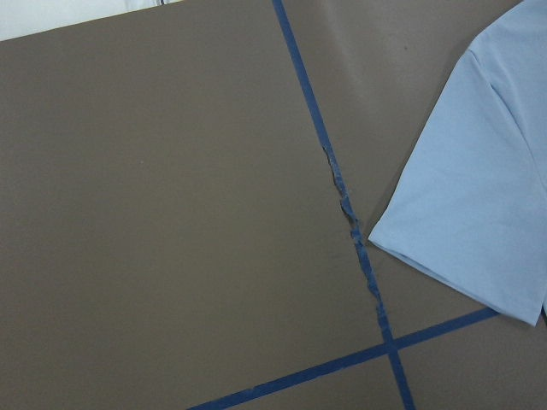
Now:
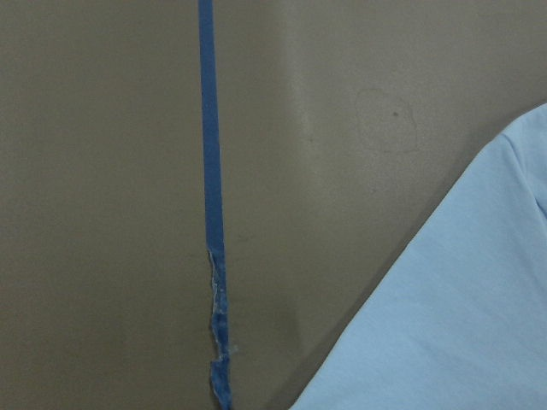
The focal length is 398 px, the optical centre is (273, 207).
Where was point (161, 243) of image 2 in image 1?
[297, 147]
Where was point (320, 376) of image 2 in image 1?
[395, 195]
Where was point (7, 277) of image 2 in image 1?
[224, 180]
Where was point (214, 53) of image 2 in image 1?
[291, 29]
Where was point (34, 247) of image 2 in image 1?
[232, 162]
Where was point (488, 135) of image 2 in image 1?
[460, 50]
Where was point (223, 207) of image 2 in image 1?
[323, 121]
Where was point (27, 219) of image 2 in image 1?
[222, 148]
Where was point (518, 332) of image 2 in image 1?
[488, 156]
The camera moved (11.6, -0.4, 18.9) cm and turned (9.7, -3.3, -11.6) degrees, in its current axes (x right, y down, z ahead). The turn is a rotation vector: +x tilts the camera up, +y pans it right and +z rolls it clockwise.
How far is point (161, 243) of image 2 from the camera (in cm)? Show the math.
Same point in image 1: (297, 147)
Lens distortion: small
Without the rotation = (297, 147) rotated by (-9.7, 3.3, 11.6) degrees = (324, 223)
Shift in x = 324 - 161 = 163 px
Pixels from centre = 324 - 273 = 51 px
Depth = (focal length * move right - pixels from centre * move ahead) / shift = (398 * 11.6 - 51 * 18.9) / 163 = (4616.8 - 963.9) / 163 = 3652.9 / 163 = 22.4 cm
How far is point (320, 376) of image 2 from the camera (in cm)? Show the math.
Same point in image 1: (395, 195)
Lens distortion: small
Without the rotation = (395, 195) rotated by (-9.7, 3.3, 11.6) degrees = (415, 291)
Shift in x = 415 - 320 = 95 px
Pixels from centre = 415 - 273 = 142 px
Depth = (focal length * move right - pixels from centre * move ahead) / shift = (398 * 11.6 - 142 * 18.9) / 95 = (4616.8 - 2683.8) / 95 = 1933 / 95 = 20.3 cm
